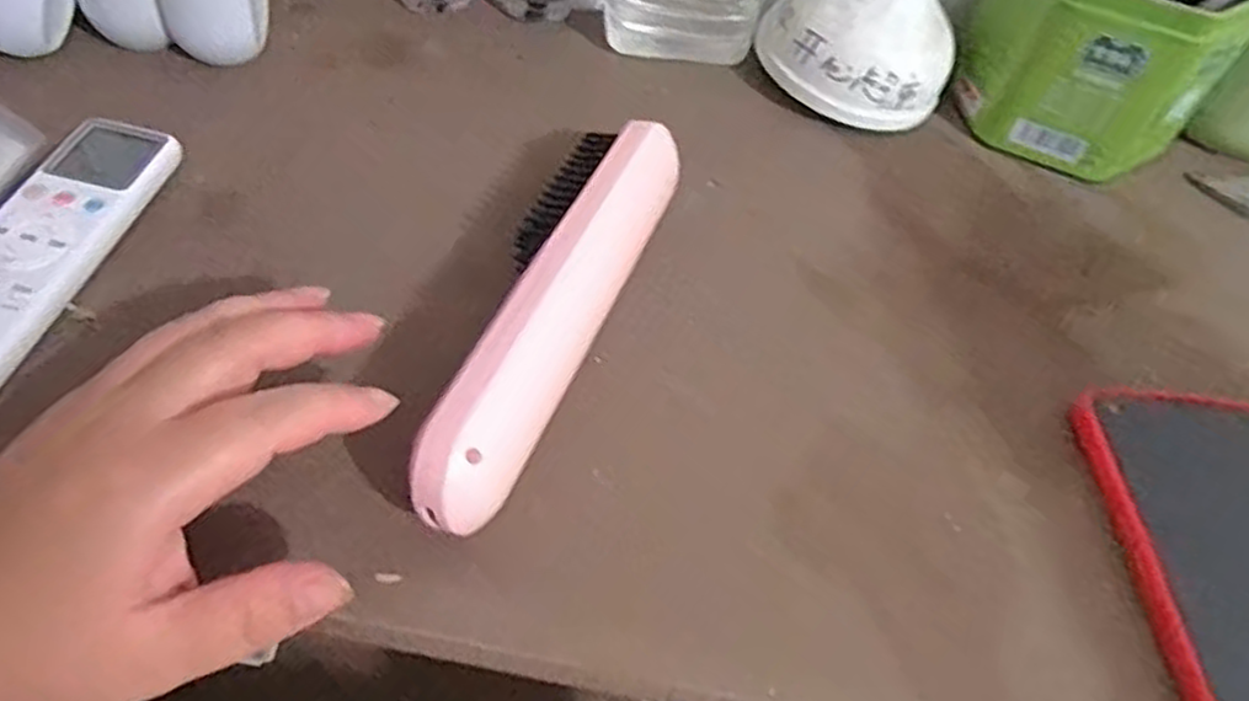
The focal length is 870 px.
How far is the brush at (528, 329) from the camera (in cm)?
31.2
